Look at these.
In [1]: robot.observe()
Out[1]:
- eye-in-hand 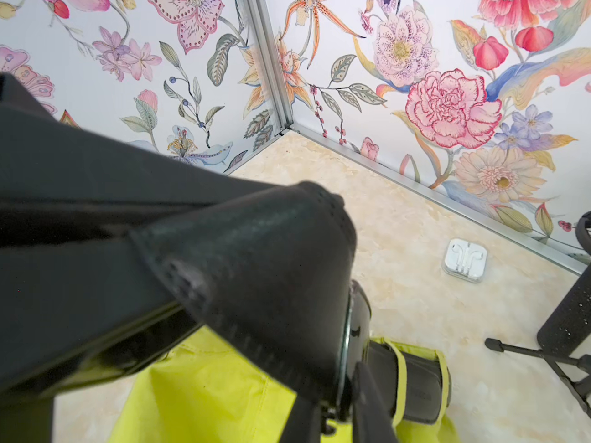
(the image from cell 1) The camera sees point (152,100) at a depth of 63.4 centimeters.
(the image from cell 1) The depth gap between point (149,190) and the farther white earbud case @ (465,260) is 37.7 centimeters.
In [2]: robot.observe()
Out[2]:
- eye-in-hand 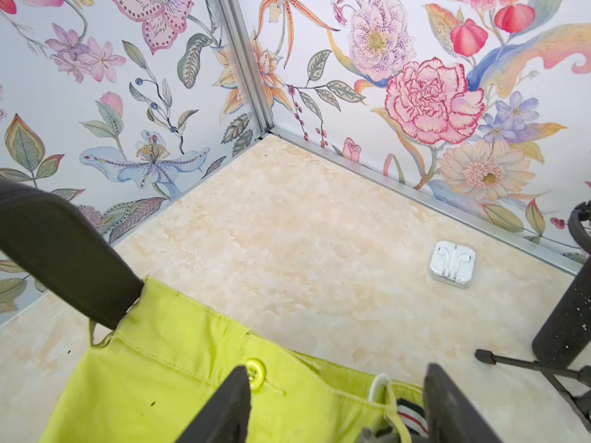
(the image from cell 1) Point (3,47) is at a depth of 48.0 centimeters.
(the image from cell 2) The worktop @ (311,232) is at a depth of 53.1 centimeters.
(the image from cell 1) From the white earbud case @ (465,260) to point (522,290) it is 8.6 centimeters.
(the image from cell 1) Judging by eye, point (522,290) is 40.9 centimeters from the camera.
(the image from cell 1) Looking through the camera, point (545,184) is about 40.2 centimeters away.
